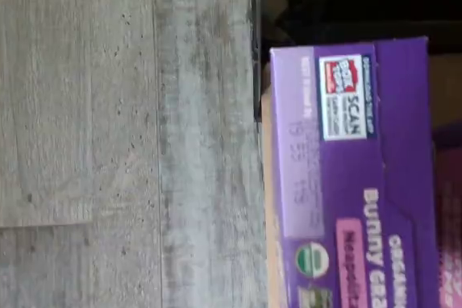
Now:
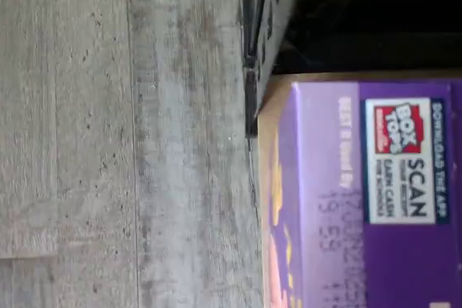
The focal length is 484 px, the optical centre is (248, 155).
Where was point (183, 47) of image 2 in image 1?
[200, 43]
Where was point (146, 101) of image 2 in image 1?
[168, 89]
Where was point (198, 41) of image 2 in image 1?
[213, 37]
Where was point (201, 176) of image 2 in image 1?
[215, 156]
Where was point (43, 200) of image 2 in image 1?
[80, 175]
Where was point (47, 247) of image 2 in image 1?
[83, 215]
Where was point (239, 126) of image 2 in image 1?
[249, 111]
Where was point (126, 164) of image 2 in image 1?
[150, 145]
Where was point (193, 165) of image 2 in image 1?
[209, 146]
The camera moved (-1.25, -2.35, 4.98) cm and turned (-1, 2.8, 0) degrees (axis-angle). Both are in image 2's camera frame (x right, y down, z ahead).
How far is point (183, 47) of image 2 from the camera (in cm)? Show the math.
In image 1: (200, 43)
Lens distortion: small
With the camera's turn undone = (200, 43) rotated by (1, -2.8, 0) degrees = (176, 33)
Parallax in y = 33 - 47 = -14 px
Pixels from centre = 33 - 155 = -122 px
Depth = (focal length × move down - pixels from centre × move ahead) / parallax = (484 × (-2.35) - (-122) × 4.98) / (-14) = (-1137.4 - (-607.56)) / (-14) = -529.84 / (-14) = 37.8 cm
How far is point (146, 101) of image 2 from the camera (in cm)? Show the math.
In image 1: (168, 89)
Lens distortion: small
With the camera's turn undone = (168, 89) rotated by (1, -2.8, 0) degrees = (143, 80)
Parallax in y = 80 - 101 = -21 px
Pixels from centre = 80 - 155 = -75 px
Depth = (focal length × move down - pixels from centre × move ahead) / parallax = (484 × (-2.35) - (-75) × 4.98) / (-21) = (-1137.4 - (-373.5)) / (-21) = -763.9 / (-21) = 36.4 cm
